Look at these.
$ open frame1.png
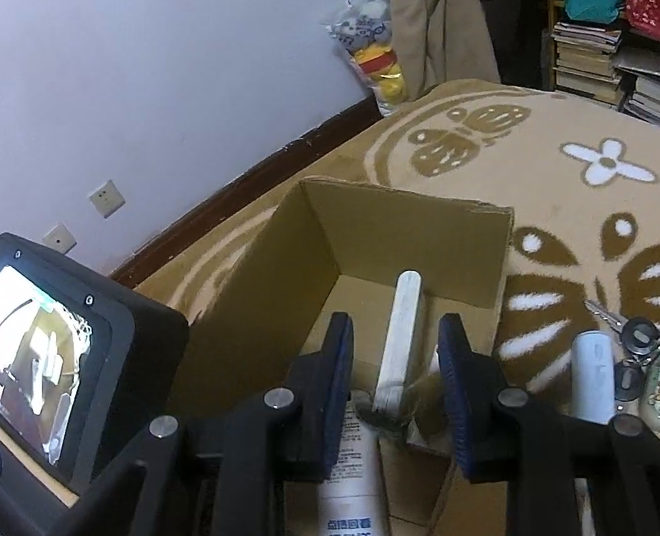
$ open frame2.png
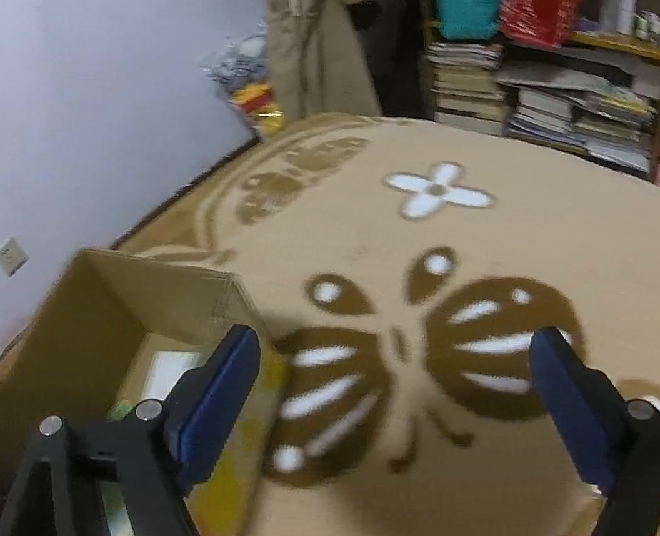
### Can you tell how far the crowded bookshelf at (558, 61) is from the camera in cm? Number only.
77.1

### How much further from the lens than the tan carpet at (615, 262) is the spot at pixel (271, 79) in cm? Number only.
77.4

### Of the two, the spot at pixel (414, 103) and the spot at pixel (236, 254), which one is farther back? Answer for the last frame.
spot at pixel (414, 103)

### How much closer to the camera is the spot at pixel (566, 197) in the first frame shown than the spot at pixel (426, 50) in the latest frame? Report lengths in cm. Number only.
61.2

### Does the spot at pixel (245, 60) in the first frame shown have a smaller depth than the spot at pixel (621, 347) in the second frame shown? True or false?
false

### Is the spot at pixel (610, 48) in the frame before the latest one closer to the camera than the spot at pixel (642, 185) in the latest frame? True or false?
false

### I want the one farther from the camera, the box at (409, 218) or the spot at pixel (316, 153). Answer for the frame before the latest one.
spot at pixel (316, 153)

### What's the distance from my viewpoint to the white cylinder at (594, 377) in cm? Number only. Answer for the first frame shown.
19.0

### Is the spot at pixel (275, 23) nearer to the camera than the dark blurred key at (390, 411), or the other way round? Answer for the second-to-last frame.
dark blurred key at (390, 411)

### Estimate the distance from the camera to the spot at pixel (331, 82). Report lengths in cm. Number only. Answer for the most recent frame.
103.2

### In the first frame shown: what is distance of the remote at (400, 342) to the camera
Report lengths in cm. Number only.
22.1

